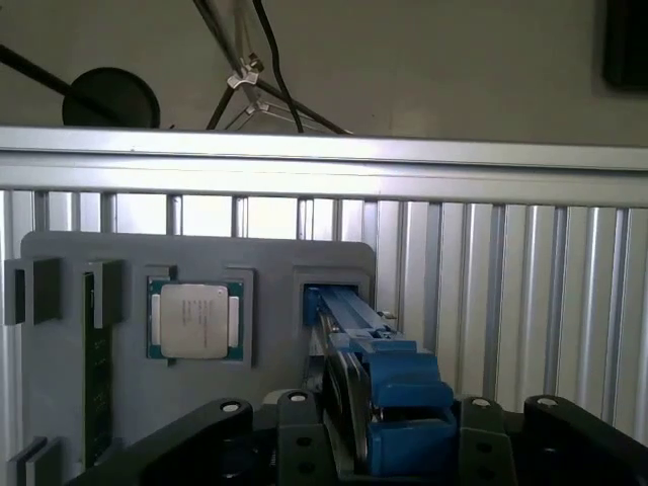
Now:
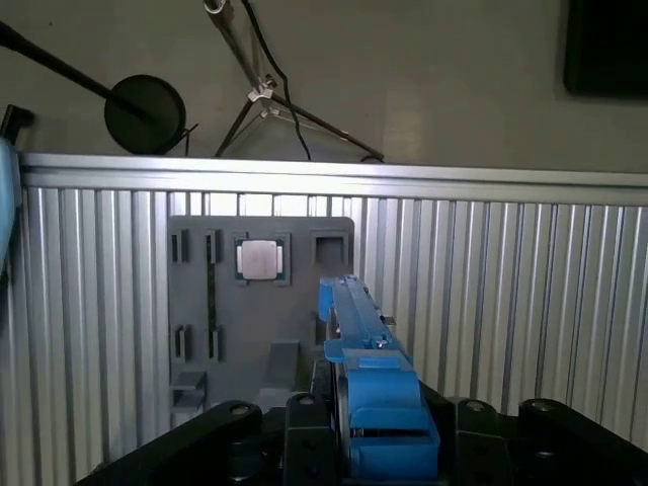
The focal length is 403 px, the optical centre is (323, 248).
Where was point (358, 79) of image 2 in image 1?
[366, 71]
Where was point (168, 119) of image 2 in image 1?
[139, 118]
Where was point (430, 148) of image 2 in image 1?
hidden
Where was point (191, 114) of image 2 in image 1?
[167, 115]
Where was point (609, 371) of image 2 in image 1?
out of view
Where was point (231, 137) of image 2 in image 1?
hidden
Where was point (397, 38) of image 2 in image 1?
[410, 25]
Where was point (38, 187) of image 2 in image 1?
out of view
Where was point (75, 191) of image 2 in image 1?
out of view
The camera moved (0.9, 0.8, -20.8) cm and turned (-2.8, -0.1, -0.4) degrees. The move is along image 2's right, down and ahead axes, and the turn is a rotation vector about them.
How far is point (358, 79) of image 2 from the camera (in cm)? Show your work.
In image 1: (366, 71)
Lens distortion: small
Corrected for the turn = (366, 71) rotated by (2.8, 0.1, 0.4) degrees = (369, 47)
Parallax in y = 47 − 79 = -32 px
Pixels from centre = 47 − 248 = -201 px
Depth = (focal length × move down − pixels from centre × move ahead) ÷ parallax = (403 × 0.8 − (-201) × (-20.8)) ÷ (-32) = (322.4 − 4180.8) ÷ (-32) = -3858.4 ÷ (-32) = 120.6 cm
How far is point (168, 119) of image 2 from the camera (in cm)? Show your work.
In image 1: (139, 118)
Lens distortion: small
Corrected for the turn = (139, 118) rotated by (2.8, 0.1, 0.4) degrees = (138, 95)
Parallax in x = 138 − 168 = -30 px
Pixels from centre = 138 − 323 = -185 px
Depth = (focal length × move right − pixels from centre × move ahead) ÷ parallax = (403 × 0.9 − (-185) × (-20.8)) ÷ (-30) = (362.7 − 3848) ÷ (-30) = -3485.3 ÷ (-30) = 116.2 cm
